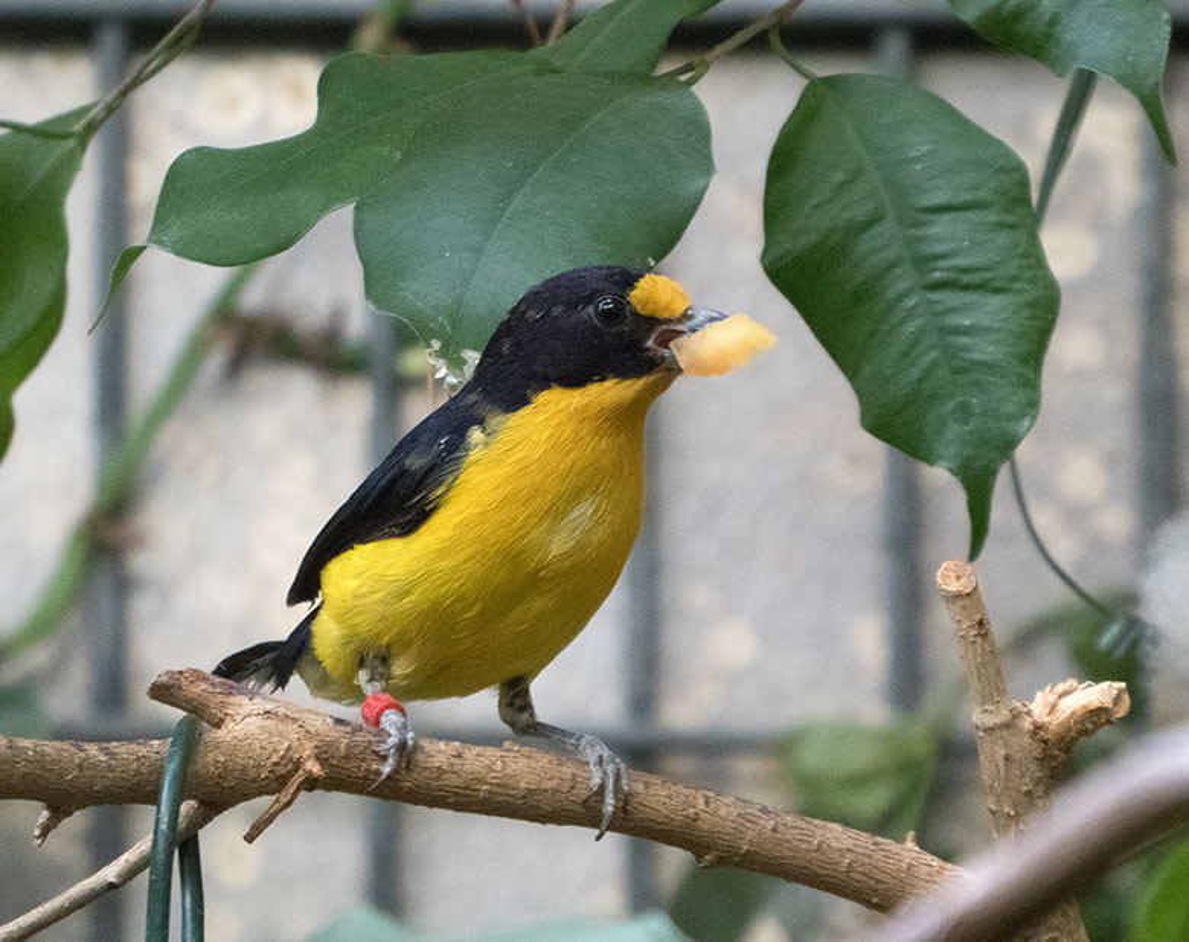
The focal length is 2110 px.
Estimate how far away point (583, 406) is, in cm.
30.3
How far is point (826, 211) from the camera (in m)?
0.253
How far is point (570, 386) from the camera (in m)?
0.305
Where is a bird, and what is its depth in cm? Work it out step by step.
Pixel: (493, 522)
Endpoints: (365, 718), (662, 275)
Apparent size = √((662 - 365)² + (718 - 275)²) = 533 px
Physical size ≈ 7.6 cm
Distance = focal length · physical size / apparent size = 2110 · 7.6 / 533 = 30.1 cm
